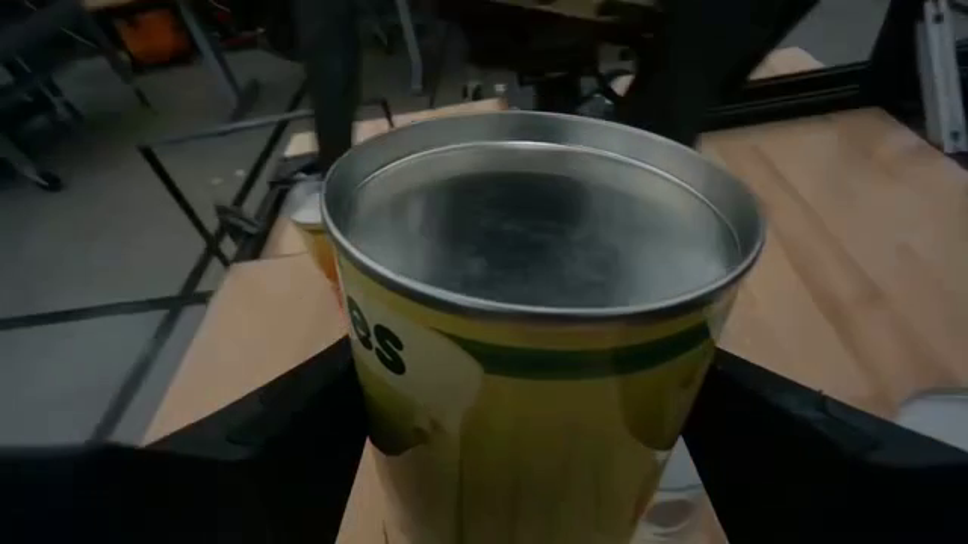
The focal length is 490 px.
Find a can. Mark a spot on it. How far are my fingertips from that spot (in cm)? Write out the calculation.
Where the fingertips would meet: at (532, 362), depth ≈ 11.0 cm
Can: at (549, 239), depth ≈ 8.9 cm
Ahead = object depth - fingertip depth = 8.9 - 11.0 = -2.1 cm
Right of the fingertips ≈ 0.1 cm
Down from the fingertips ≈ -2.6 cm
Distance = √(ahead² + right² + down²) = √((-2.1)² + 0.1² + (-2.6)²) = 3.3 cm
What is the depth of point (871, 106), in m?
0.547
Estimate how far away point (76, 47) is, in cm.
316.1
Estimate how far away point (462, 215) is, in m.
0.093
